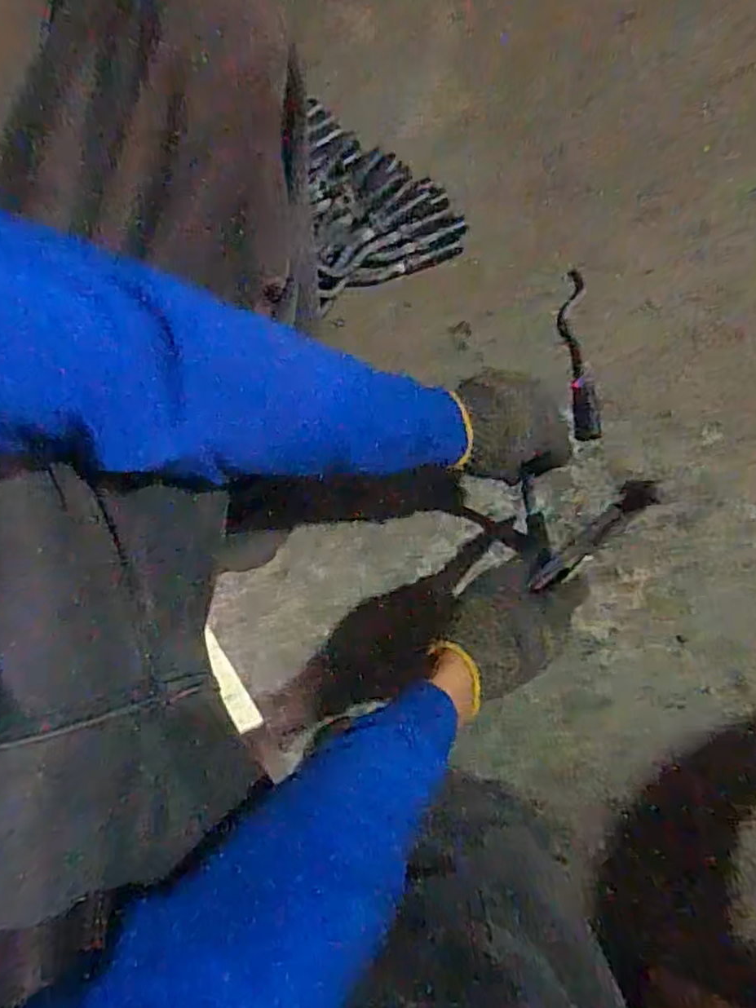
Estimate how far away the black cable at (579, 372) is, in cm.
75.1
